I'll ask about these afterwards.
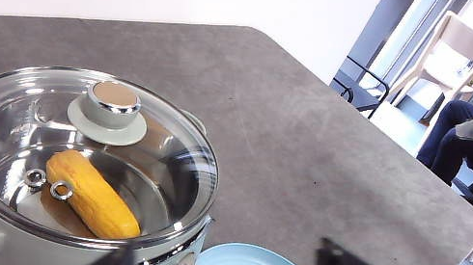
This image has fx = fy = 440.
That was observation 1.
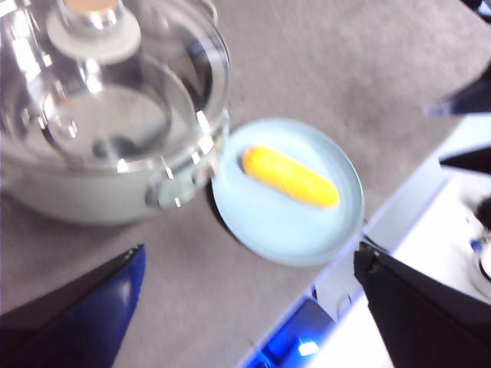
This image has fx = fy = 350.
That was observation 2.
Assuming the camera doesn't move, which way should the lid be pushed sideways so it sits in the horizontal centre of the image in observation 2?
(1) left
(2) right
2
